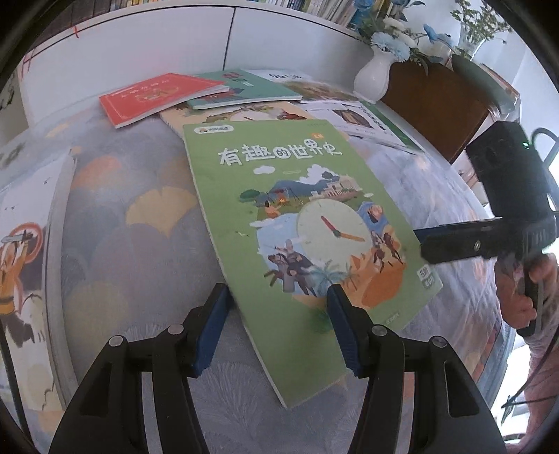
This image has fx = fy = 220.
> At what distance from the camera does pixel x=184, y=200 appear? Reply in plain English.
It's about 5.9 in away.
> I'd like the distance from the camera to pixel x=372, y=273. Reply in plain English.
Depth: 5.6 in.
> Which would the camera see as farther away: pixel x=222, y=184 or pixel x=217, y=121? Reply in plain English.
The more distant is pixel x=217, y=121.
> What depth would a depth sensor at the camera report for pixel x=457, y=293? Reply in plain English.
Its depth is about 6.4 in.
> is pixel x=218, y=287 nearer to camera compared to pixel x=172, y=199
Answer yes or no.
Yes
